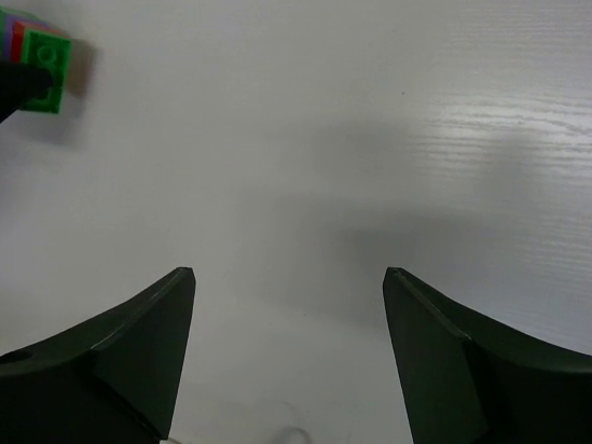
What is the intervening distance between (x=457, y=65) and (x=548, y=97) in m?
0.052

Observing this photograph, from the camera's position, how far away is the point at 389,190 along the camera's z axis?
0.899 feet

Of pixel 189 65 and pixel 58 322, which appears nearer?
pixel 189 65

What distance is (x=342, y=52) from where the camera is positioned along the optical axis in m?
0.274

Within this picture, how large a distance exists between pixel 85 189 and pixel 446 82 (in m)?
0.329

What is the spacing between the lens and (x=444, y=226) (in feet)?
0.860

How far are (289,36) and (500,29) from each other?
0.133 m

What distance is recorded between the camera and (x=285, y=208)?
30.9 centimetres

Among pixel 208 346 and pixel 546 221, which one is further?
pixel 208 346

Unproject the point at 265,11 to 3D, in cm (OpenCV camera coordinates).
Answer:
(-2.1, -14.8, 29.4)

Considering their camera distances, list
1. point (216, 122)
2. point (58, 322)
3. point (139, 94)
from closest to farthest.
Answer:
1. point (216, 122)
2. point (139, 94)
3. point (58, 322)

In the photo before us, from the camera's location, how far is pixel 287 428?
0.337m

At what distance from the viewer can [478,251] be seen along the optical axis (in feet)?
0.839

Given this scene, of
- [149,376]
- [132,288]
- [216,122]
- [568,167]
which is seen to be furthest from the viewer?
[132,288]

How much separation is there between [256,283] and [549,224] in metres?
0.202

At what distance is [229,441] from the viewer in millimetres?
365

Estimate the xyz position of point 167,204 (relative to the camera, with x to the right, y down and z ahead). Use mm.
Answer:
(-108, -15, 357)

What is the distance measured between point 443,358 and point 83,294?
1.352 ft

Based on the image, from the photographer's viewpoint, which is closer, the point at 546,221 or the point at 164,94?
the point at 546,221

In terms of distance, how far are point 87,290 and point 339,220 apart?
0.907ft

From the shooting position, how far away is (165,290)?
0.388 feet

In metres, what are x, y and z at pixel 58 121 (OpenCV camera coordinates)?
(-0.228, -0.097, 0.403)

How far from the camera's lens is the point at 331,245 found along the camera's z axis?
0.297 metres
